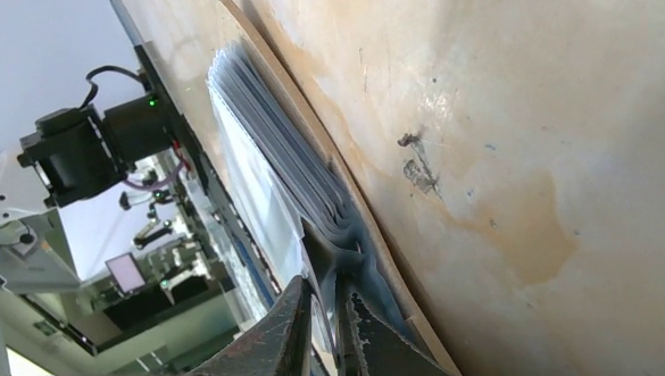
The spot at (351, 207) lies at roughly 11.9 cm from the camera.
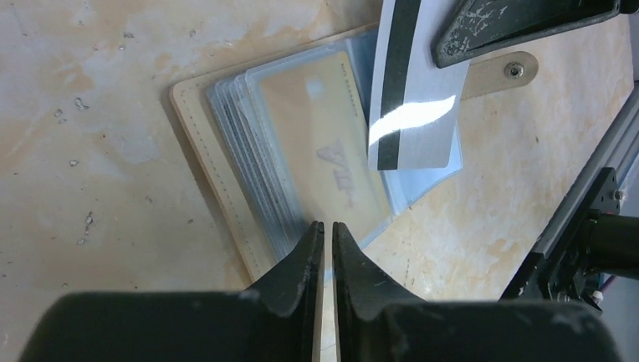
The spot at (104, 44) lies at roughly 12.1 cm from the camera.
